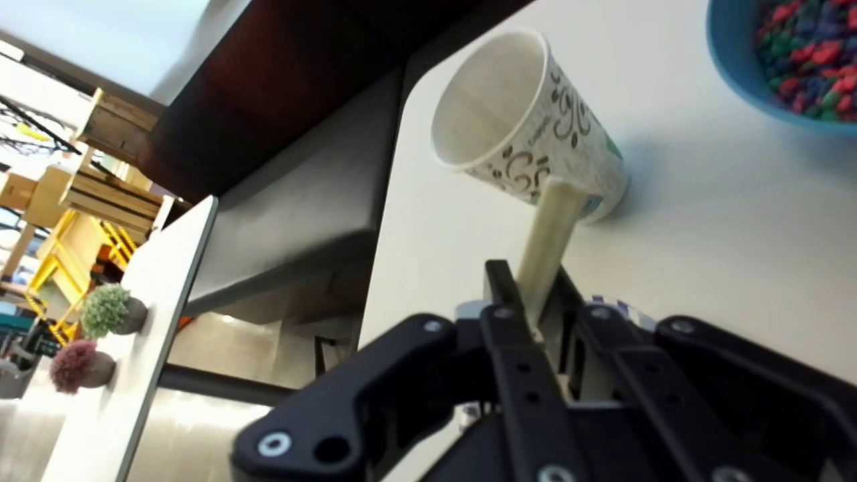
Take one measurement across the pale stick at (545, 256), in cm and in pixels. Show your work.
Physical span: about 1.1 cm
Endpoints: (525, 248), (560, 262)
Span in pixels = sqrt((560 - 525)^2 + (262 - 248)^2) = 38 px
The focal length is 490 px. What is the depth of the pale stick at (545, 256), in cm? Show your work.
Distance = focal length * physical span / span in pixels = 490 * 1.1 / 38 = 14.2 cm
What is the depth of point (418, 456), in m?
0.375
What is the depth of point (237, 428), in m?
2.429
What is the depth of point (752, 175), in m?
0.269
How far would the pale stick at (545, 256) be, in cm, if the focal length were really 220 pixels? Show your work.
Distance = focal length * physical span / span in pixels = 220 * 1.1 / 38 = 6.4 cm
